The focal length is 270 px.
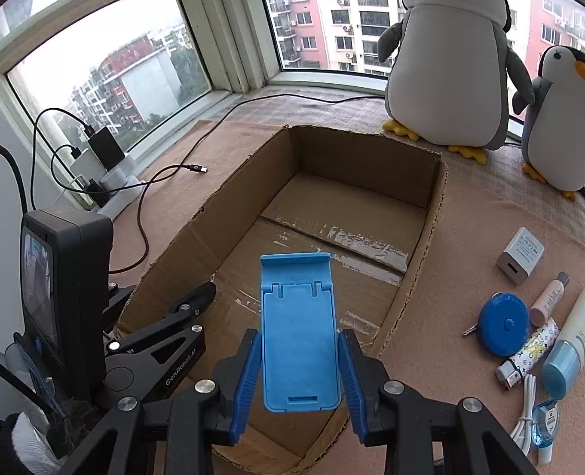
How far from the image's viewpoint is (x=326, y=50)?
17.28 inches

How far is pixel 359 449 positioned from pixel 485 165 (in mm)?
352

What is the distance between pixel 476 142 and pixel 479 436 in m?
0.347

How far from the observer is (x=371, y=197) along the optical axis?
0.855 ft

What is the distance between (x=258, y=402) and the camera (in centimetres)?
16.3

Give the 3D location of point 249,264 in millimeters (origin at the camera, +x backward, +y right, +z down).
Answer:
(-241, -39, 24)

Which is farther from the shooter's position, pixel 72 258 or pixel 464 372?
pixel 464 372

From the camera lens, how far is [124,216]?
1.136 ft

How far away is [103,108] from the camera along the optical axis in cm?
35.2

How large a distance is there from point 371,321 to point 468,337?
0.083 metres

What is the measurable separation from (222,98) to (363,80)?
11.77 inches

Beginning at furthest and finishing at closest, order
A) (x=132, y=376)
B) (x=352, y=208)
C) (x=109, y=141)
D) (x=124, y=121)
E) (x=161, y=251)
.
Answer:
1. (x=124, y=121)
2. (x=109, y=141)
3. (x=161, y=251)
4. (x=352, y=208)
5. (x=132, y=376)

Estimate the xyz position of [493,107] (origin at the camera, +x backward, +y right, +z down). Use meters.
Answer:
(-0.227, 0.242, -0.171)

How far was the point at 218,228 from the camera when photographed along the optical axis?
0.234 m

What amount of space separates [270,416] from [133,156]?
0.478m

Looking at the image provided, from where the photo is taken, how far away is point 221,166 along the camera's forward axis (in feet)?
1.166

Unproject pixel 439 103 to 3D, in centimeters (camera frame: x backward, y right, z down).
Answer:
(-26.0, 17.6, -17.1)

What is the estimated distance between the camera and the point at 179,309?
173mm

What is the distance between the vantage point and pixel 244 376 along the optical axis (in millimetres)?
80

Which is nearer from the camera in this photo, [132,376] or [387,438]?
[387,438]

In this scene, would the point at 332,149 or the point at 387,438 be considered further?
the point at 332,149

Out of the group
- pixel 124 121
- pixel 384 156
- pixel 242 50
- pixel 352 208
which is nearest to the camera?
pixel 384 156

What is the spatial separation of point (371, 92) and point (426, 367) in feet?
1.475
